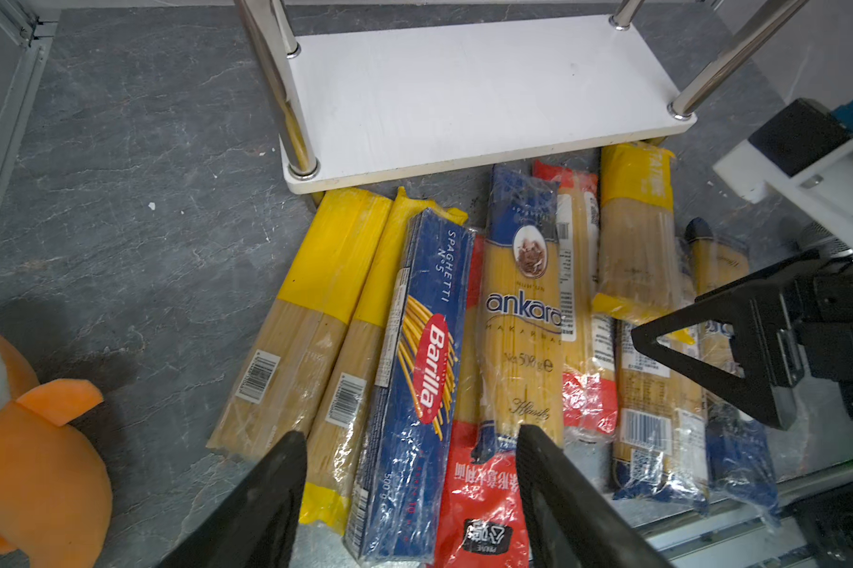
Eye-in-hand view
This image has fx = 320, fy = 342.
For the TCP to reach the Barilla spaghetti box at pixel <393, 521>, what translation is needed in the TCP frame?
Left by 0.5 inches; down by 6.5 inches; forward by 2.6 inches

